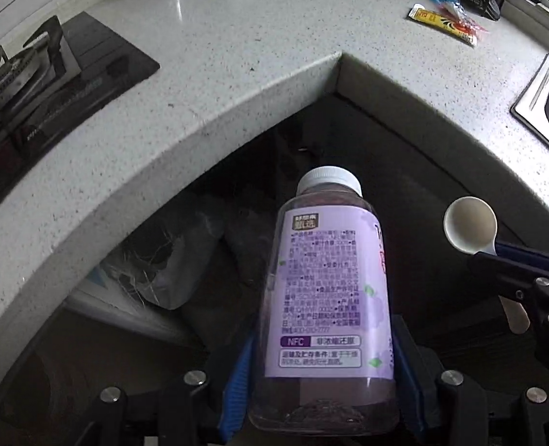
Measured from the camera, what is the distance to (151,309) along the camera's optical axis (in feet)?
1.512

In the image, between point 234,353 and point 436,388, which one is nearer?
point 436,388

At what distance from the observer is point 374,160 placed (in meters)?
0.303

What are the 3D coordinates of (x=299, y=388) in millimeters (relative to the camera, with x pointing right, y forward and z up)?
(5, 70, -44)

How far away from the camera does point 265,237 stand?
667mm

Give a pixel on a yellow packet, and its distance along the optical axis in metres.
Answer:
(443, 21), 0.284 metres

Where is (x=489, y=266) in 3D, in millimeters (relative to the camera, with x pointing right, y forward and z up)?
(100, 112, -19)

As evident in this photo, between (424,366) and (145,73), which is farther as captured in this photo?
(145,73)

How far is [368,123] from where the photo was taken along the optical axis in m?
0.266

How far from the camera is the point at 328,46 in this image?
23.8cm

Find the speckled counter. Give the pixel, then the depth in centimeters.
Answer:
(229, 62), 22.6 centimeters

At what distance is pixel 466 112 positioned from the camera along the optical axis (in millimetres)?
197

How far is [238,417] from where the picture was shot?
71mm

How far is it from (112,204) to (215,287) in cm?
60.4

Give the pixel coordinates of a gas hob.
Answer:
(30, 82)

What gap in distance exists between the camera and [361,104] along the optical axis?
0.254m

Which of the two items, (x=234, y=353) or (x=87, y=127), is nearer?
(x=234, y=353)

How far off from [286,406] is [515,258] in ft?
0.395

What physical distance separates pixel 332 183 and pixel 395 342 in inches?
3.10

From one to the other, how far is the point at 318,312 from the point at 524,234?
21.3 centimetres
